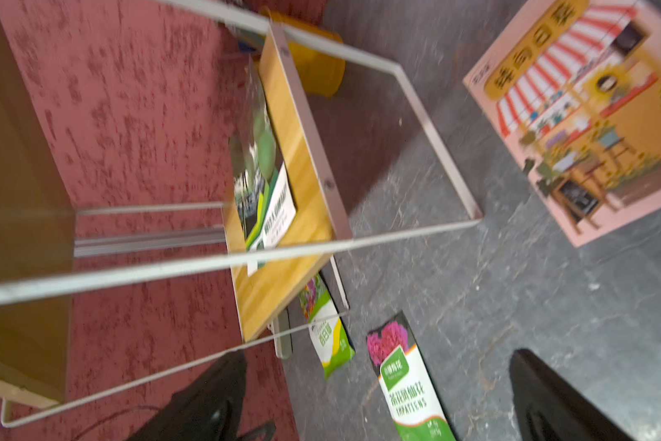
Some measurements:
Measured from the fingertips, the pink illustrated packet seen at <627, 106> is 22 centimeters away.
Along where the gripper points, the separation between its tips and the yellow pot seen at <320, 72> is 40 centimeters.
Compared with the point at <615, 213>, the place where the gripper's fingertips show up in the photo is lower.
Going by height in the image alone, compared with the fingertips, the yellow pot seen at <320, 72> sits higher.
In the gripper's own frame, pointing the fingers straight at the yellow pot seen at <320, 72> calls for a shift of 8 centimeters to the left and 7 centimeters up.
